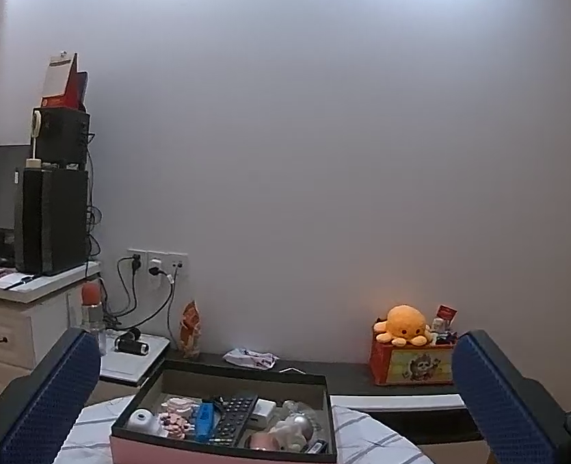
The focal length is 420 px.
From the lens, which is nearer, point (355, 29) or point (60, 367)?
point (60, 367)

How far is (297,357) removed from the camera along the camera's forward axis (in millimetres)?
1622

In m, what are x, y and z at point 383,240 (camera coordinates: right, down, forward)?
(0.374, 0.034, 1.575)

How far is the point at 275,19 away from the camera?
59.05 inches

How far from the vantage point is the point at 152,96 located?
1.536 metres

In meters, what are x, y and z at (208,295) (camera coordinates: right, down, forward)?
(-0.295, 0.246, 1.604)

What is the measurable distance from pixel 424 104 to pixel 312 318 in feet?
3.072

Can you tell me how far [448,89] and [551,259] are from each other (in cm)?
85.2

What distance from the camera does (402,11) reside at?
1489 millimetres

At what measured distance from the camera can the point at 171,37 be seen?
59.51 inches

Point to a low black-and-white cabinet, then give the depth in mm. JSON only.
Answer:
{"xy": [391, 395], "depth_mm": 1331}

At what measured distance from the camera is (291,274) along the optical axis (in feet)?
5.221

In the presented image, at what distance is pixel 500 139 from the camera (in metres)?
1.531

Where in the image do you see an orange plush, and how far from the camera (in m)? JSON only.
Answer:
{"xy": [403, 324], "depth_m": 1.400}

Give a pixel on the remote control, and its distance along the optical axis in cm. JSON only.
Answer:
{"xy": [235, 417], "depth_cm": 56.1}

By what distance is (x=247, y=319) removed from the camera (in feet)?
5.283

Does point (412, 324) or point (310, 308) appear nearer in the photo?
point (412, 324)

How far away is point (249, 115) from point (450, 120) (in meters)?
0.788

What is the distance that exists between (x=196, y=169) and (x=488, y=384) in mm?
1539

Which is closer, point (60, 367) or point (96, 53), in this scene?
point (60, 367)
